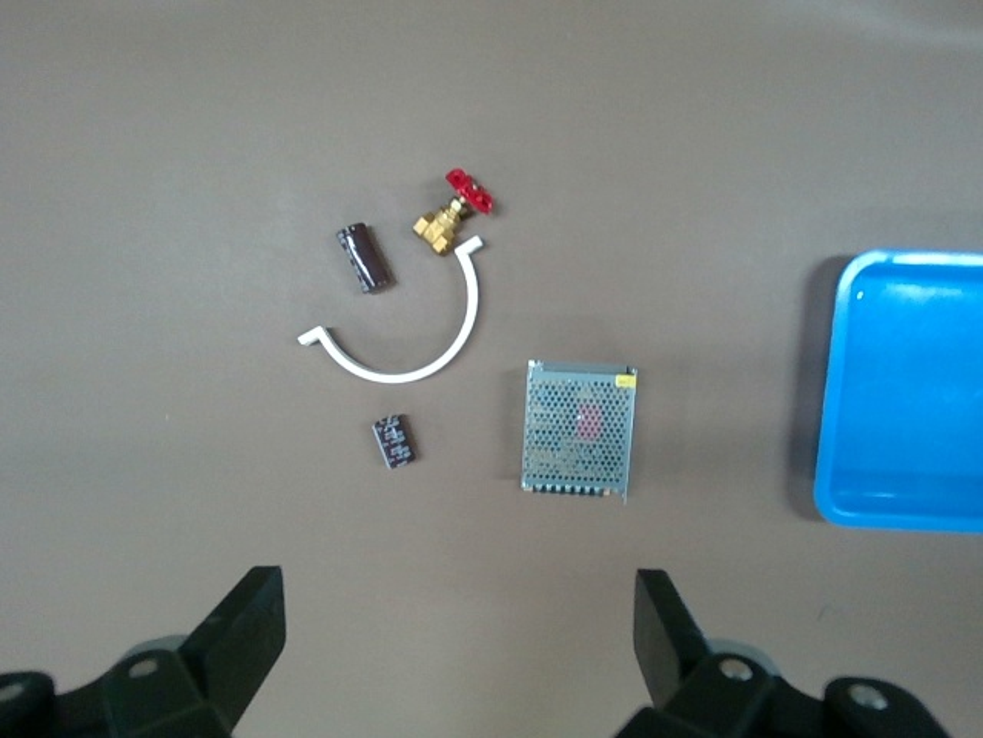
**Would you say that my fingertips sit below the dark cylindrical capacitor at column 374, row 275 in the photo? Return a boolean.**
true

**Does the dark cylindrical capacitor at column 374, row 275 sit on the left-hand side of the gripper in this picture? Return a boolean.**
true

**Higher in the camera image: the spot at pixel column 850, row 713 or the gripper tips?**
the gripper tips

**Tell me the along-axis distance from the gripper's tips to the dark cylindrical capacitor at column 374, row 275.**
around 405 mm

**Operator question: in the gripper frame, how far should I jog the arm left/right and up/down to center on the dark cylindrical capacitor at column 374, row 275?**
105 mm left, 120 mm up

